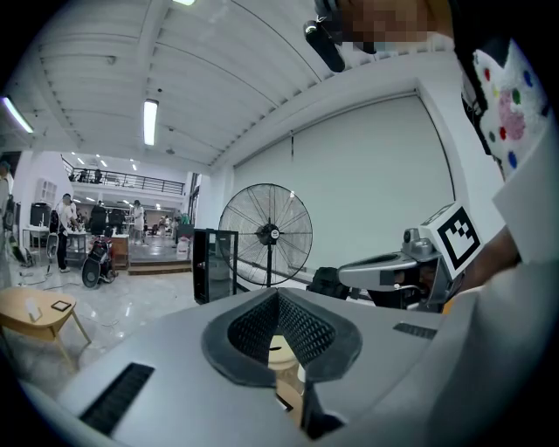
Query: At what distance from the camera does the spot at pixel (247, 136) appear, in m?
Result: 2.095
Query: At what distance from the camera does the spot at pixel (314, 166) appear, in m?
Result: 1.513
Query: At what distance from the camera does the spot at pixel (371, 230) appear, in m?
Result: 1.070
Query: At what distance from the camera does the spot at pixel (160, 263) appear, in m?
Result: 2.324
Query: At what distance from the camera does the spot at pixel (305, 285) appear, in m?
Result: 1.593
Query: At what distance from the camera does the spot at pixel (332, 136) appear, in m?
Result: 1.348
